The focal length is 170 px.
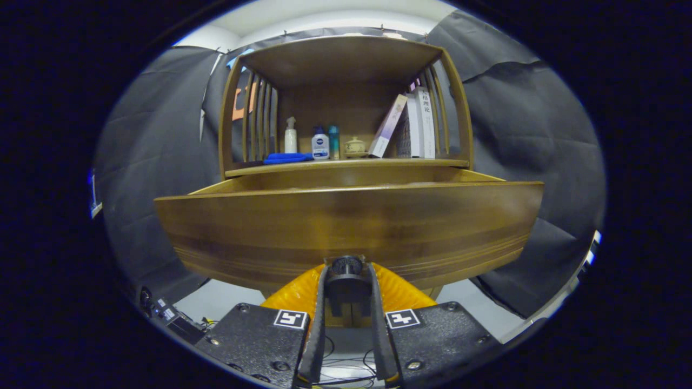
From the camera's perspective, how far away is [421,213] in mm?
131

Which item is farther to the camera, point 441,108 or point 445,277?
point 441,108

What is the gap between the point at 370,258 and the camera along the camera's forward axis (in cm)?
14.0

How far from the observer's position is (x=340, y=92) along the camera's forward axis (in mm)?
566

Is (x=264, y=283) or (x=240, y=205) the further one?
(x=264, y=283)

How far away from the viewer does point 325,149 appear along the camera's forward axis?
0.59 meters

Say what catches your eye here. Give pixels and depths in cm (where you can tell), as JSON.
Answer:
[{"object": "white pump bottle", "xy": [291, 135], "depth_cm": 56.3}, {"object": "small lidded pot", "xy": [355, 147], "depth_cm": 55.4}, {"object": "blue cloth", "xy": [287, 158], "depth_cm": 49.1}, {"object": "countertop", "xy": [421, 162], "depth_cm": 30.6}, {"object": "teal bottle", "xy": [333, 143], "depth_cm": 60.2}, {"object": "dark round drawer knob", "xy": [346, 266]}]

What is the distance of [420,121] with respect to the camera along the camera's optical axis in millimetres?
437

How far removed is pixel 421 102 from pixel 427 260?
0.50 meters

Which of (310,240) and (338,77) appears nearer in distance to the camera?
(310,240)

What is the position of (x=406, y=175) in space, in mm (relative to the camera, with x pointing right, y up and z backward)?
(111, 50, -331)

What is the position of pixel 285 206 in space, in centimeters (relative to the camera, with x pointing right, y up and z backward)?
(-4.9, -0.7, -12.5)

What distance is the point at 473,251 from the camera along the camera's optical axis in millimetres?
147

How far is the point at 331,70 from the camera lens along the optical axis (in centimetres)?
43.1

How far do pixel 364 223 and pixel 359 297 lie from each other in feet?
0.21

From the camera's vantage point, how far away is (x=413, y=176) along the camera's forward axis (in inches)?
13.07

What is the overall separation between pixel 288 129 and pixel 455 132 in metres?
0.87
